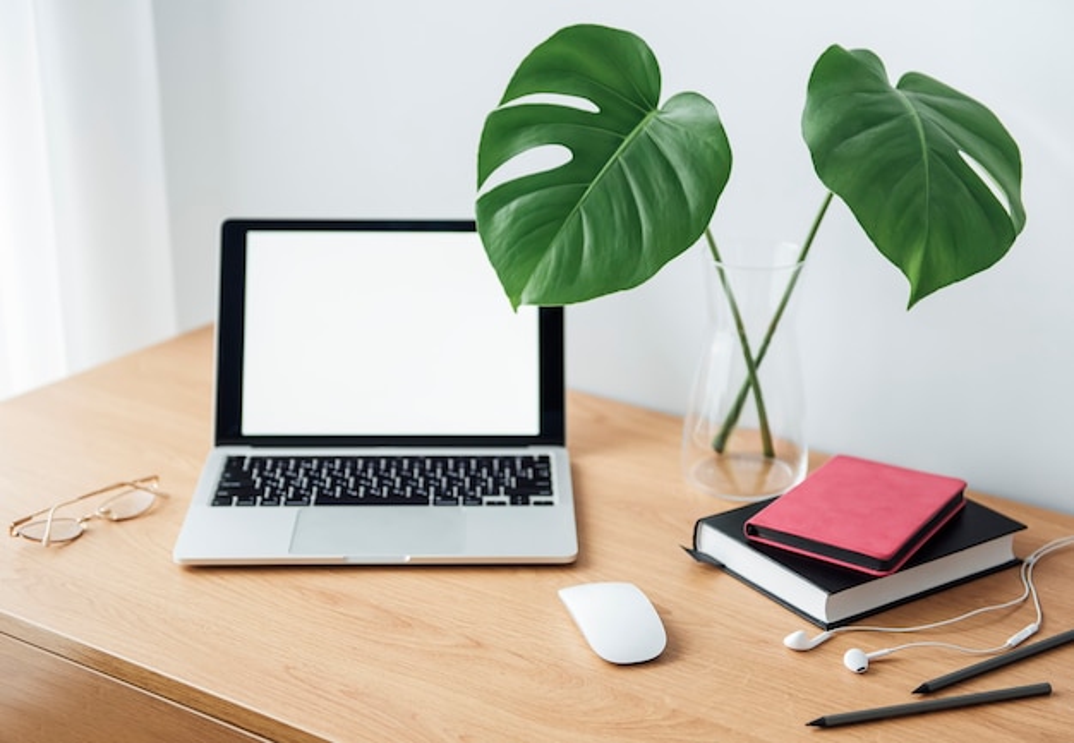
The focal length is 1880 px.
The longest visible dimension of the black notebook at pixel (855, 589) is 0.23 meters.
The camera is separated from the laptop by 1.53 meters.
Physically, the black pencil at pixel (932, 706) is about 0.16 meters in length.
